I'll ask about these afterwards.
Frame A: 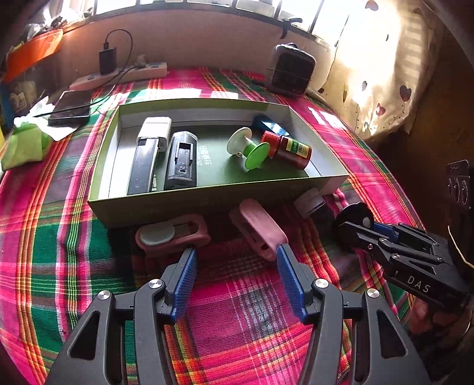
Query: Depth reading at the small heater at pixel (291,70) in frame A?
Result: Around 0.338 m.
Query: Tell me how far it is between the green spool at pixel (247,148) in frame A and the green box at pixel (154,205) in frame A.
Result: Around 0.106 m.
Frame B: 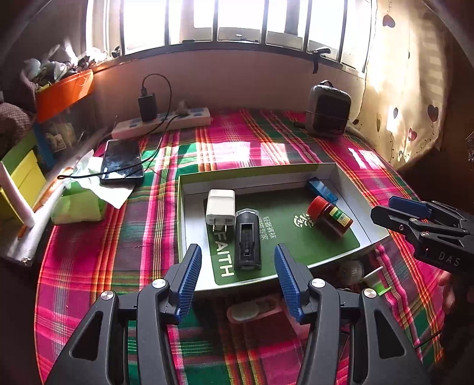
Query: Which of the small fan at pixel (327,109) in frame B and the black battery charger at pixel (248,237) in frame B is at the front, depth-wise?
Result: The black battery charger.
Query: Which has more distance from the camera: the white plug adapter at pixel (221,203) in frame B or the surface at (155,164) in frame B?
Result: The surface at (155,164) in frame B.
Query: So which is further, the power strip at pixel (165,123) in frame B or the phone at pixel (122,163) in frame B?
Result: The power strip.
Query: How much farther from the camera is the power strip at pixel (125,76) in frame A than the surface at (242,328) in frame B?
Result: 0.148 m.
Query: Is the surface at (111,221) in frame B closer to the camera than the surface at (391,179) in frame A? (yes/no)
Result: Yes.
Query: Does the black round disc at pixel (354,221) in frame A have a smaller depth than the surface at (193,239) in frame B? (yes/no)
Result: Yes.
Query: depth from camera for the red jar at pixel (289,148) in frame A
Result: Around 0.184 m.
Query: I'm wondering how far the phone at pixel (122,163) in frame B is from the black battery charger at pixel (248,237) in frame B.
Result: Around 0.247 m.
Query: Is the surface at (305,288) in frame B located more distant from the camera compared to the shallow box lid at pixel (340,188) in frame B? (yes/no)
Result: No.
